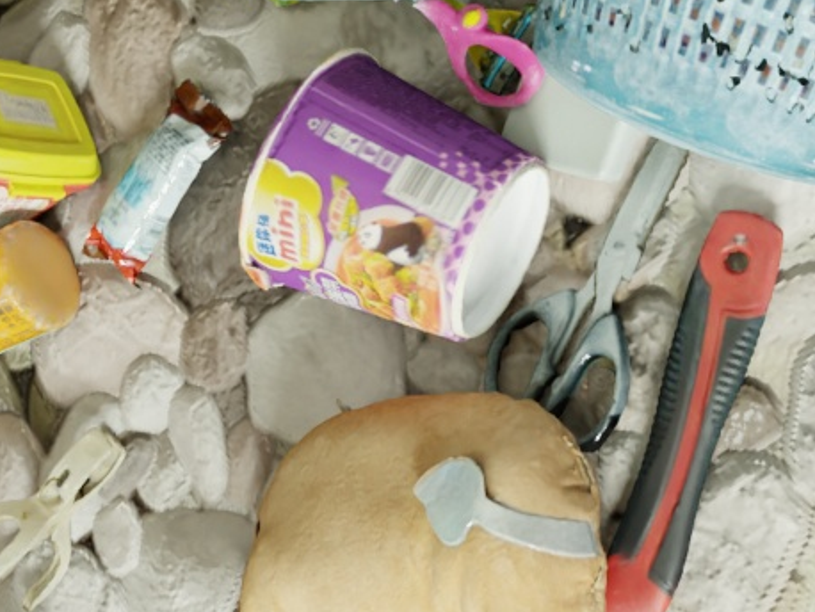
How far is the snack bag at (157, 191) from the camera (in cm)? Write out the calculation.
Edges: (208, 99), (105, 261)
Physical size ≈ 9.5 cm
Size in the image = √((208 − 105)² + (261 − 99)²) = 192 px
Focal length ≈ 1630 px
Depth = focal length × physical size ÷ size in the image = 1630 × 9.5 ÷ 192 = 80.7 cm
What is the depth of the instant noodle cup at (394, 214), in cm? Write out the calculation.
Edges: (263, 141), (514, 294)
Physical size ≈ 12.5 cm
Size in the image = √((514 − 263)² + (294 − 141)²) = 294 px
Depth = focal length × physical size ÷ size in the image = 1630 × 12.5 ÷ 294 = 69.3 cm
